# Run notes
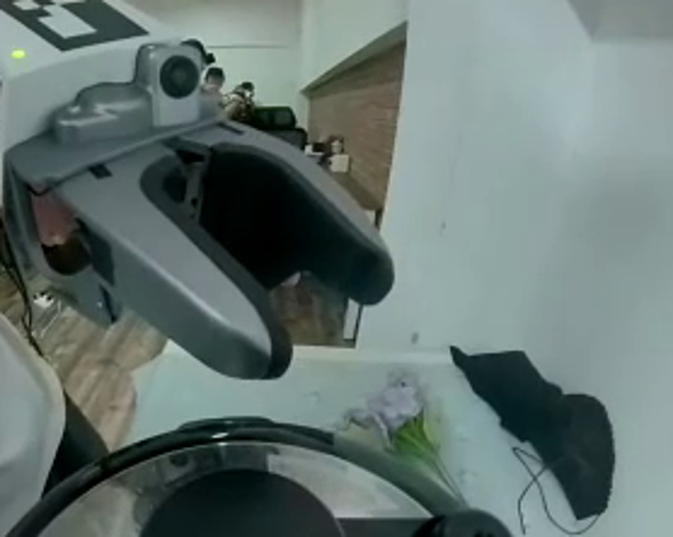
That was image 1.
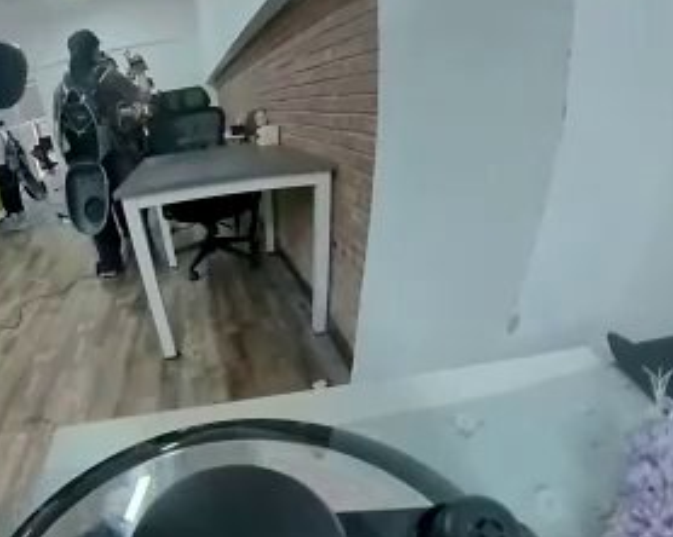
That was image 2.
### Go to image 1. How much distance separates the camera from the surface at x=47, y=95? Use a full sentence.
From where the picture was taken, the surface at x=47, y=95 is about 108 mm away.

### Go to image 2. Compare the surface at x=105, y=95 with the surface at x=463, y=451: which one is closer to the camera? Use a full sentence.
Depth-wise, of the surface at x=105, y=95 and the surface at x=463, y=451, the nearer is the surface at x=463, y=451.

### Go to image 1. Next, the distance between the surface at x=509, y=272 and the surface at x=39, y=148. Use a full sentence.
The Euclidean distance from the surface at x=509, y=272 to the surface at x=39, y=148 measures 737 mm.

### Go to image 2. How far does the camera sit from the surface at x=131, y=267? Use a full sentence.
The surface at x=131, y=267 sits 2421 mm from the camera.

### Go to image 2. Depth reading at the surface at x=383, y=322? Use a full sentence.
The camera sees the surface at x=383, y=322 at a depth of 748 mm.

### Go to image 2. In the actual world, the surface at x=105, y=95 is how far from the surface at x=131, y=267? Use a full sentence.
The actual distance between the surface at x=105, y=95 and the surface at x=131, y=267 is close to 1163 mm.

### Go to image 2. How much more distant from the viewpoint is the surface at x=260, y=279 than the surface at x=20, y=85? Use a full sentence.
The depth offset of the surface at x=260, y=279 relative to the surface at x=20, y=85 is 2167 mm.

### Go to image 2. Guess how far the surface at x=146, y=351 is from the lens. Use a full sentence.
Looking through the camera, the surface at x=146, y=351 is about 1525 mm away.

